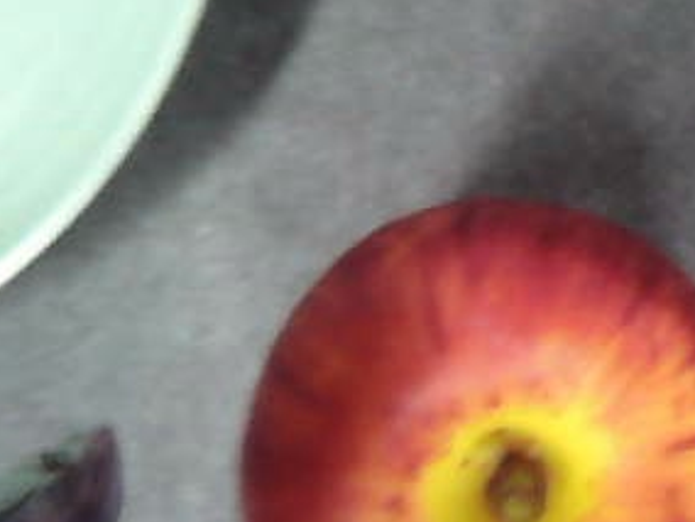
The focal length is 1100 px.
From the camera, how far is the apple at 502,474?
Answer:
The camera is 0.134m from the apple at 502,474.
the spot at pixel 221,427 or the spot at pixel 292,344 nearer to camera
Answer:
That's the spot at pixel 292,344.
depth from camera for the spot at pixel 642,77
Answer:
The camera is 0.181m from the spot at pixel 642,77.
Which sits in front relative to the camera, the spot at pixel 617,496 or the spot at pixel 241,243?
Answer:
The spot at pixel 617,496 sits closer.
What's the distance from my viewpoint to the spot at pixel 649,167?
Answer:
I'd say 0.183m.
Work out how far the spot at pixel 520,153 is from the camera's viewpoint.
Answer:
The depth is 0.188m.
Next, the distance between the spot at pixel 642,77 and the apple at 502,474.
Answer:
roughly 0.080m
